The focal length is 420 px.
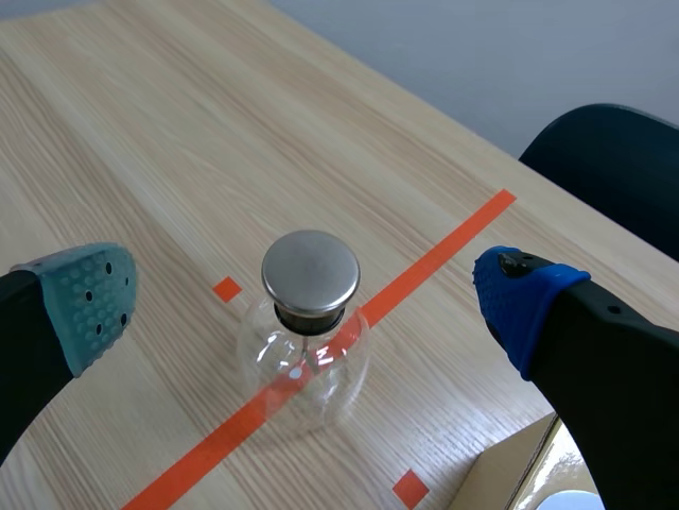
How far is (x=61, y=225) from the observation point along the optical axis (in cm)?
39.0

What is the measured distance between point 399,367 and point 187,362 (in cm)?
17.0

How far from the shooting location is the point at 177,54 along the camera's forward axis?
59.7 cm

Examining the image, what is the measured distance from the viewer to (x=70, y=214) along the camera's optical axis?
40.1 cm

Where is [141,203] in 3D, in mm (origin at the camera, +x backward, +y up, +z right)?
(-419, 50, -207)

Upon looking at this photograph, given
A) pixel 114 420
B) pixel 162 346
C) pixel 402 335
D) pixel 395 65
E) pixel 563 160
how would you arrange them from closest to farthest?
1. pixel 114 420
2. pixel 162 346
3. pixel 402 335
4. pixel 563 160
5. pixel 395 65

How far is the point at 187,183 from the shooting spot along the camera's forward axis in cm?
44.3

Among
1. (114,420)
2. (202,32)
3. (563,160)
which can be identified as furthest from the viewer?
(202,32)

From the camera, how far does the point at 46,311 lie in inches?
3.24

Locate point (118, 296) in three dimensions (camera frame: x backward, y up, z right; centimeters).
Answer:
(-10.1, -1.1, -5.5)

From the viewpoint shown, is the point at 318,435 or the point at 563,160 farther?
the point at 563,160

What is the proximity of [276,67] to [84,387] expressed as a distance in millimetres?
484

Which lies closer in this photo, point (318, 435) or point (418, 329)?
point (318, 435)

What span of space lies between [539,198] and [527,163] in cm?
8.5

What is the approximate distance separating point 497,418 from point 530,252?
7.37 inches

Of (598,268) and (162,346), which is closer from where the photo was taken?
(162,346)

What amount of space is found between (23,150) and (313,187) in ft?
1.042

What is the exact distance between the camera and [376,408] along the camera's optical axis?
1.049 feet

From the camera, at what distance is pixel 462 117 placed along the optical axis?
1.036 meters

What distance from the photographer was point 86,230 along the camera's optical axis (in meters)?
0.391

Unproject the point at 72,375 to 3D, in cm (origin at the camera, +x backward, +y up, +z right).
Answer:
(-9.3, -2.8, -6.2)

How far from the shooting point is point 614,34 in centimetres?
83.8

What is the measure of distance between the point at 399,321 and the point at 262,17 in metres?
0.593
